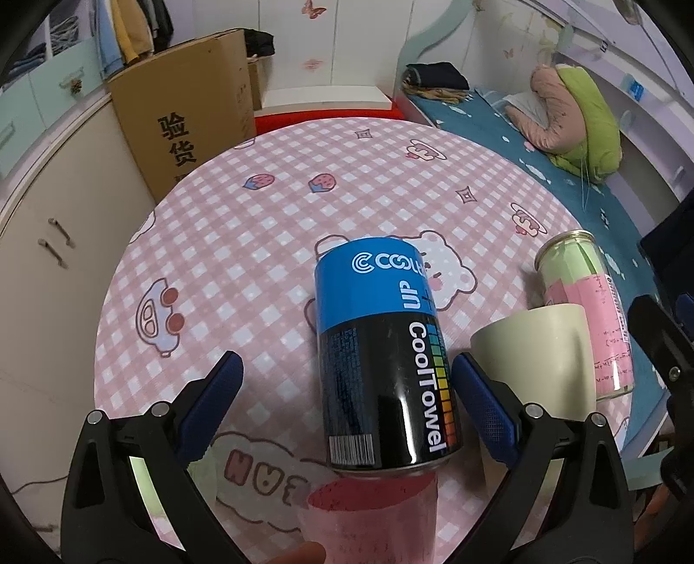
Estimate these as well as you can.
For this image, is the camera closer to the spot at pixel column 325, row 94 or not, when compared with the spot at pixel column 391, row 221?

no

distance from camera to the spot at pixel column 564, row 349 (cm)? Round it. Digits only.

10

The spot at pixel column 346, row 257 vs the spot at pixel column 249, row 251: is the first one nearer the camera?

yes

